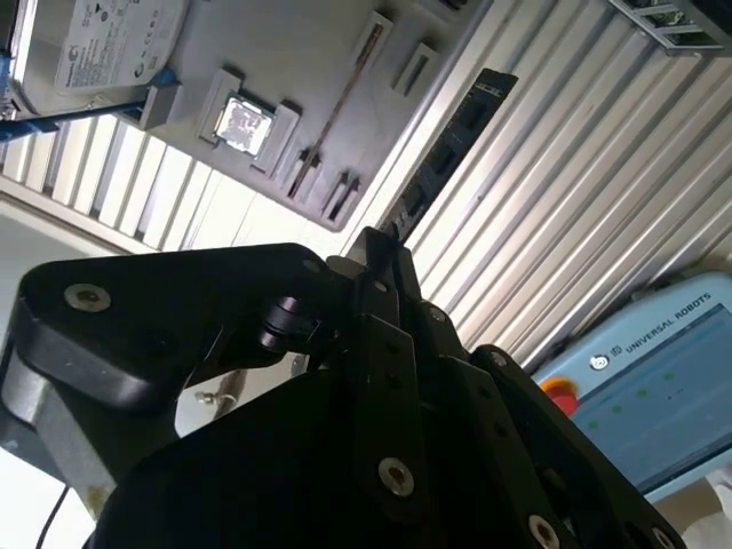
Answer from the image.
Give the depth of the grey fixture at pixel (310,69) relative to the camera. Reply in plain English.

The z-distance from the camera to the grey fixture at pixel (310,69) is 32.1 cm.

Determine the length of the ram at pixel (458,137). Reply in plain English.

Physically, the ram at pixel (458,137) is about 5.6 cm in length.

